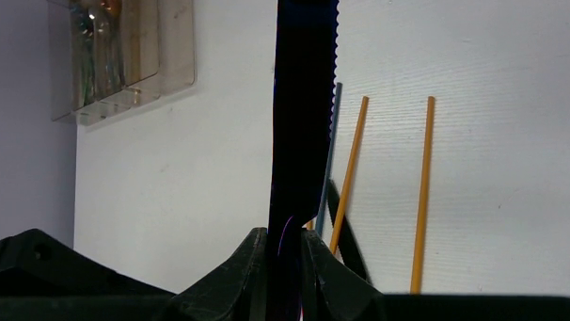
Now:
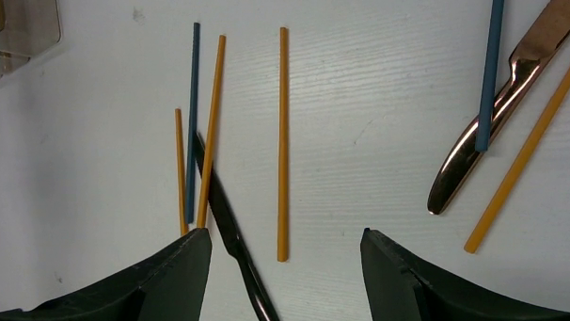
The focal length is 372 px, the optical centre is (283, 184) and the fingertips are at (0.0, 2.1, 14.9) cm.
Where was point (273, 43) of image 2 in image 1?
[418, 109]
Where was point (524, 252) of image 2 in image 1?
out of view
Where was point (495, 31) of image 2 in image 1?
out of view
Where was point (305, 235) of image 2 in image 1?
[439, 286]
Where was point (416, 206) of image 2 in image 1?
[563, 272]
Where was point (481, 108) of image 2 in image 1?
out of view
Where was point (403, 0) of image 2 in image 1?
[560, 84]
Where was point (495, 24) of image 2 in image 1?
out of view
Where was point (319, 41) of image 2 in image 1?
[467, 112]
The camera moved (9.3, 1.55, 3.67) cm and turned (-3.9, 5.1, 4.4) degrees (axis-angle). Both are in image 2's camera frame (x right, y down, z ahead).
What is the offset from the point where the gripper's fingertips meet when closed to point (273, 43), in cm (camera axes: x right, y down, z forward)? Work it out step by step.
Match in image 1: (418, 109)
Lens distortion: small
With the camera's turn undone = (418, 109) rotated by (3.9, -5.1, -4.4) degrees = (377, 76)
Disparity in x = 377 - 273 = 104 px
Pixels from centre = 377 - 283 = 94 px
Depth = (focal length × move right - pixels from centre × move ahead) / disparity = (372 × 9.3 - 94 × 3.67) / 104 = (3459.6 - 344.98) / 104 = 3114.62 / 104 = 29.9 cm
Right of the camera = (x - centre x) × depth / focal length = (273 - 283) × 29.9 / 372 = -0.8 cm
Down from the camera = (y - centre y) × depth / focal length = (43 - 184) × 29.9 / 372 = -11.3 cm
From the fingertips = (right, down, depth) - fingertips = (-0.8, -11.3, 29.9) - (0.0, 2.1, 14.9) = (-0.8, -13.4, 15.0) cm
Between the fingers? no
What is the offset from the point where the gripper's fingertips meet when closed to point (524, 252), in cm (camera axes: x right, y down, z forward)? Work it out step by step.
Match in image 1: out of view, so can't triangulate
Depth by eye ≈ 22.0 cm
Right of the camera ≈ 14.5 cm
Down from the camera ≈ 4.1 cm
From the fingertips = (right, down, depth) - fingertips = (14.5, 4.1, 22.0) - (0.0, 2.1, 14.9) = (14.5, 2.0, 7.1) cm
Between the fingers? no
